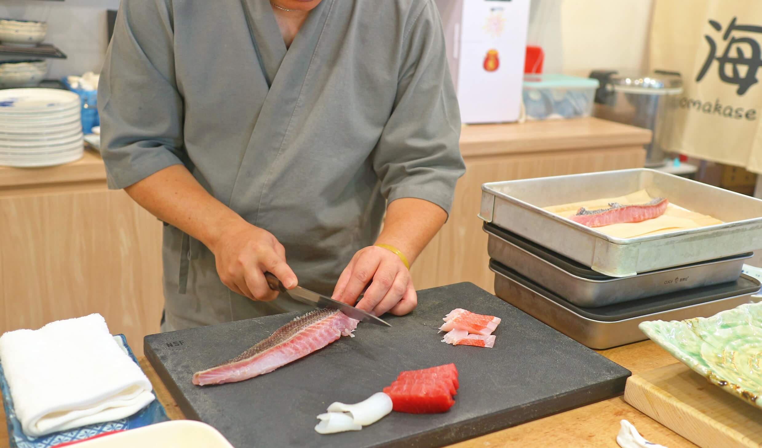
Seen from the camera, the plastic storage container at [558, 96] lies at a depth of 8.4 feet.
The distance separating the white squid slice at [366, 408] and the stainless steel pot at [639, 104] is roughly 5.8 feet.
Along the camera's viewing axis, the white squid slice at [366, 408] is 3.4 feet out.
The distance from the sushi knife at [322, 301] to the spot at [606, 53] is 6.1 feet.
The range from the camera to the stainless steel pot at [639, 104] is 8.5 feet.
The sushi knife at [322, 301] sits 4.0 feet from the camera.
